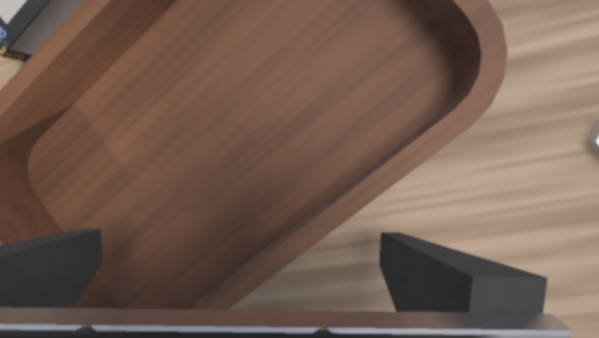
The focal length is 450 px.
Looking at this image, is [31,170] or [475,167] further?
[31,170]

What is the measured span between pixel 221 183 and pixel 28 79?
0.233 feet

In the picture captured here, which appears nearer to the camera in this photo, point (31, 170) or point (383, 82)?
point (383, 82)

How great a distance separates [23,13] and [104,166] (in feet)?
0.193

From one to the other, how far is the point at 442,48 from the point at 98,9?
0.353 ft

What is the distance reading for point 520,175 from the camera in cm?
14.9

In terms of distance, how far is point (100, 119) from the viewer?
0.167 metres

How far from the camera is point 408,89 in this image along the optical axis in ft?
0.489

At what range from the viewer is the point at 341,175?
0.155m

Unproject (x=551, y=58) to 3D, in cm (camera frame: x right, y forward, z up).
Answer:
(7.8, 14.5, 3.4)

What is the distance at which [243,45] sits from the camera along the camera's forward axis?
0.513 feet

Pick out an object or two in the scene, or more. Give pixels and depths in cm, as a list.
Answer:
- tray (226, 119): 16.0 cm

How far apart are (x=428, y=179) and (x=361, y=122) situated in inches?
1.17

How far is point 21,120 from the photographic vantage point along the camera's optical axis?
153 mm

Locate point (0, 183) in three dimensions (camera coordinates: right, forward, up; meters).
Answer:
(-0.111, 0.160, -0.005)

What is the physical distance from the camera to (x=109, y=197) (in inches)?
6.67

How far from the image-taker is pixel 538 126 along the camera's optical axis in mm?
147
